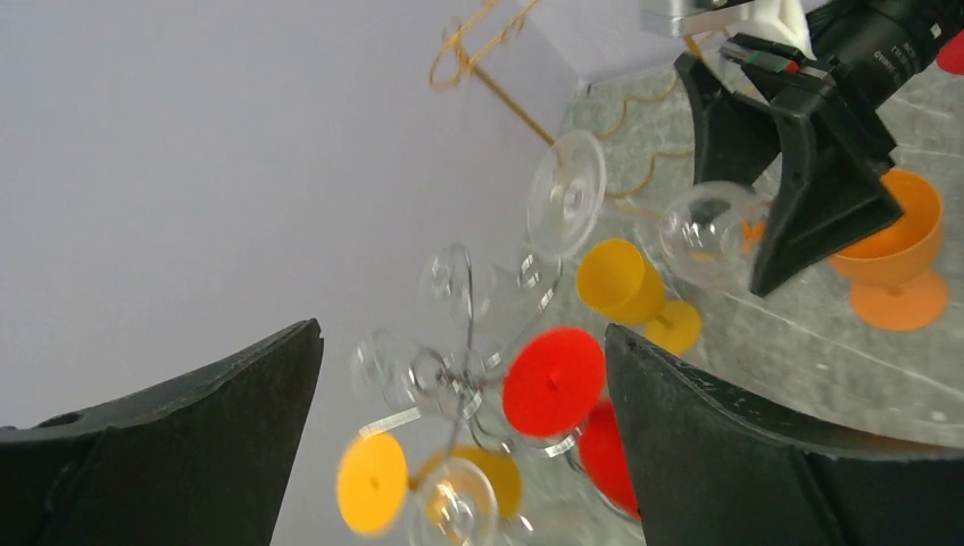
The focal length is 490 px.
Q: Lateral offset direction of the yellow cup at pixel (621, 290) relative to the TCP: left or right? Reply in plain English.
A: Right, judging by the image.
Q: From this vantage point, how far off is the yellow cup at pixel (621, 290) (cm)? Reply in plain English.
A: Depth: 54.0 cm.
